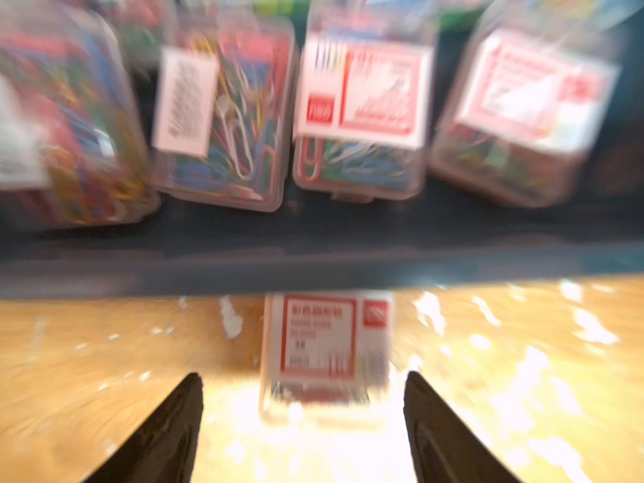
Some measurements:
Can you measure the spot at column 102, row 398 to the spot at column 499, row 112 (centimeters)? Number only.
21.3
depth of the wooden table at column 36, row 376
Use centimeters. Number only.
12.2
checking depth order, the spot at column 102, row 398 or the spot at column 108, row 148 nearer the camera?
spot at column 108, row 148
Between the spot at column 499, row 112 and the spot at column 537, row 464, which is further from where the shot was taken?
spot at column 537, row 464
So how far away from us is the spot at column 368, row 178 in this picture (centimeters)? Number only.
11.0
